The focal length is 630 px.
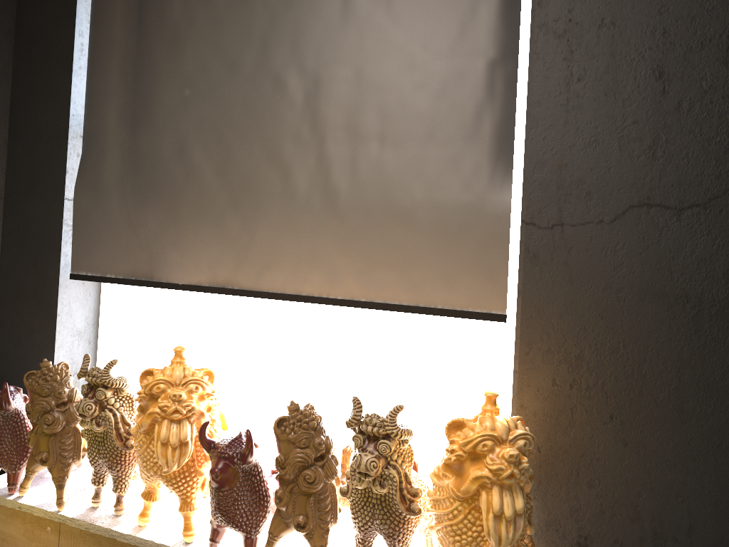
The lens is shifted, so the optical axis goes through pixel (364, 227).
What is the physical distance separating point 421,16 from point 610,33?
773 millimetres

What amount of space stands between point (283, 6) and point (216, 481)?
76.1 inches

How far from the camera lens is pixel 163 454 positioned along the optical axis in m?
2.03

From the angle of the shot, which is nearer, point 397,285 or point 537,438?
point 537,438

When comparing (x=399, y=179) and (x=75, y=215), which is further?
(x=75, y=215)

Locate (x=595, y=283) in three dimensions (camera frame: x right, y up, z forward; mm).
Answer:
(740, -179, 2017)

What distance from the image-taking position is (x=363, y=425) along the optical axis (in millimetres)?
1837

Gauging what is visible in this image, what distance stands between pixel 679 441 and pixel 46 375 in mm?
2186

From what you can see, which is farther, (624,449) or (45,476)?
(45,476)

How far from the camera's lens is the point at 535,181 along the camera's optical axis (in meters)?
2.10

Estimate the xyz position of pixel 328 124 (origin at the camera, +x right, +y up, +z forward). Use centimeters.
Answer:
(-15, 44, 265)

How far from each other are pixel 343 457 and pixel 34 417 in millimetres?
1138

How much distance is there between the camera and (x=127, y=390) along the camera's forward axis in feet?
7.44

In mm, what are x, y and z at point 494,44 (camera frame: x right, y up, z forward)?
(495, 698, 2399)

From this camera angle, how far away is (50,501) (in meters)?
2.38

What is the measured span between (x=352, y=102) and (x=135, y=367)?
2742mm

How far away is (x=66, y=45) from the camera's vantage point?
10.6 feet

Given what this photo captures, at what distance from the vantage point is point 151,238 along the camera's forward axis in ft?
9.80

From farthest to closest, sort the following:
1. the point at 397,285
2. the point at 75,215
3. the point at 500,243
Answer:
the point at 75,215
the point at 397,285
the point at 500,243

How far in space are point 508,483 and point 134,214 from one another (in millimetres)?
2171

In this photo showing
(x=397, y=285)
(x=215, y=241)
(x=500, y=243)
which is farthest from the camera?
(x=215, y=241)

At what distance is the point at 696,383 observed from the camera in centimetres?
190

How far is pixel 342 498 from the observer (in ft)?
6.97
